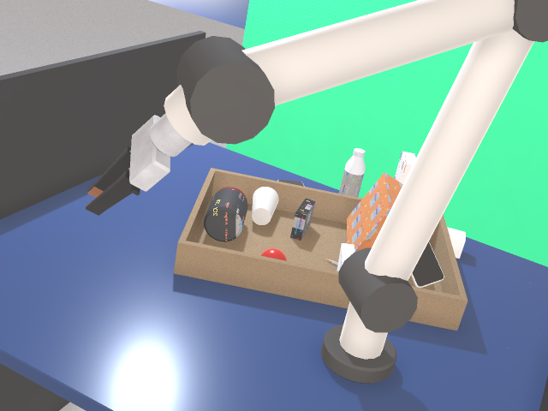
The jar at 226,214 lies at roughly 5.2 ft from the camera.
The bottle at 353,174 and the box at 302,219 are 1.0 ft apart.
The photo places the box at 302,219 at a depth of 5.5 ft.
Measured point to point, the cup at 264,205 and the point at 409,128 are 2.2 ft apart.
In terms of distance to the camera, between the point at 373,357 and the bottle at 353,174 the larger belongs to the bottle at 353,174.
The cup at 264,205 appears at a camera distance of 5.6 ft.
